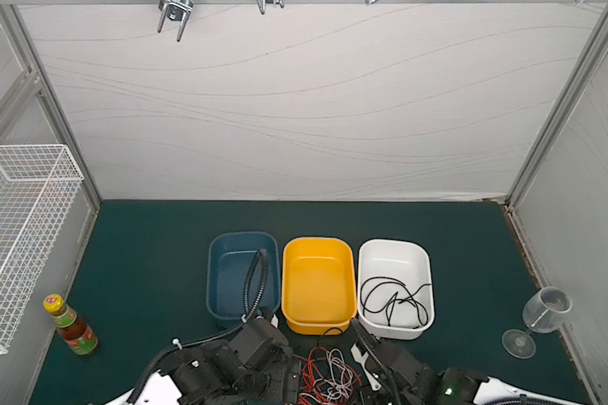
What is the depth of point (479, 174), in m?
1.192
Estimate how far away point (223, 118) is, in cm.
106.4
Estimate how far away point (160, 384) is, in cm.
52.2
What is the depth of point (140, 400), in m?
0.497
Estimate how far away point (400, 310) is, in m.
1.004
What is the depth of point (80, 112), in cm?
103.6
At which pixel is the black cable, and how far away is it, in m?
(411, 299), 1.033 m
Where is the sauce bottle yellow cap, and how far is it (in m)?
(81, 339), 0.885 m
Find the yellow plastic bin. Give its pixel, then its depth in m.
(318, 286), 1.034 m
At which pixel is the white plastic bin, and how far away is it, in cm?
(396, 301), 100.9 cm
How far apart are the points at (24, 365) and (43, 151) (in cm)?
46.4
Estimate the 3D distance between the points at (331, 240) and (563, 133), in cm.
62.3
